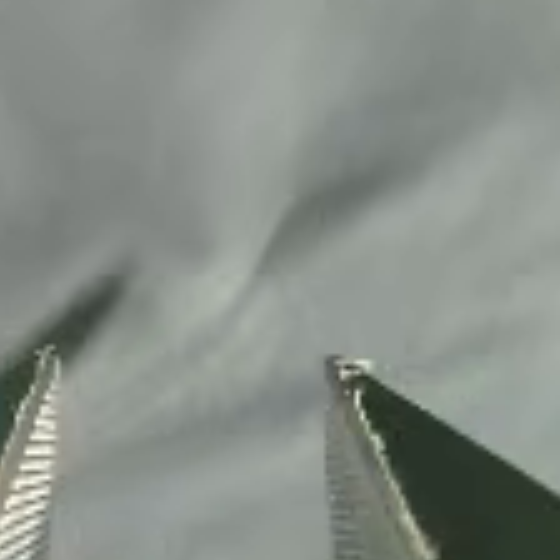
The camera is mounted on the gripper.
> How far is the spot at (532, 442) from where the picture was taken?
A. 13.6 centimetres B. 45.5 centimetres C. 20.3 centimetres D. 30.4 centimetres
D
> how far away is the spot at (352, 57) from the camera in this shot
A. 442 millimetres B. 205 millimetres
B
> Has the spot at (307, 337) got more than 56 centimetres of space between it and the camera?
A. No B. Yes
A
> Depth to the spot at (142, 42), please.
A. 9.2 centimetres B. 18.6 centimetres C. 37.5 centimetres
B
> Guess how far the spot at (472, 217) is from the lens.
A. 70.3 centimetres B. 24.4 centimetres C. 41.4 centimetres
B
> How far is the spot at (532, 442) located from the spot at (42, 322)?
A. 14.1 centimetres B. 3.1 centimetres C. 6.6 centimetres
A
